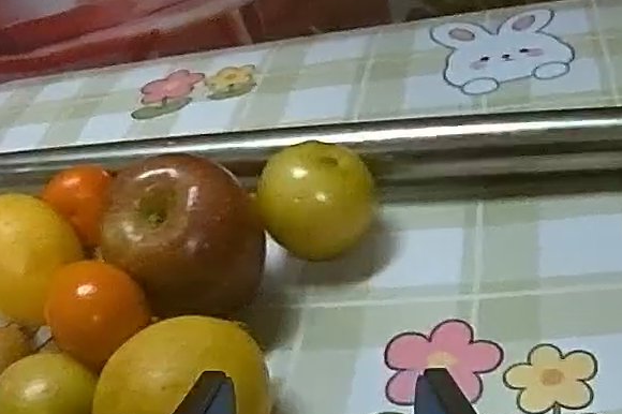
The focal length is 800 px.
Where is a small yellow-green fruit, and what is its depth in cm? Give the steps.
Location: (317, 200)
Opposite edges: (273, 155), (360, 241)
Apparent size = sqrt((360 - 273)**2 + (241 - 155)**2) = 122 px
True size ~ 4.8 cm
Distance = focal length * true size / apparent size = 800 * 4.8 / 122 = 31.5 cm
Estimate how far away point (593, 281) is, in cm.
28.4
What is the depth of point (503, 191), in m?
0.334
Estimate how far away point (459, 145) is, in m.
0.329
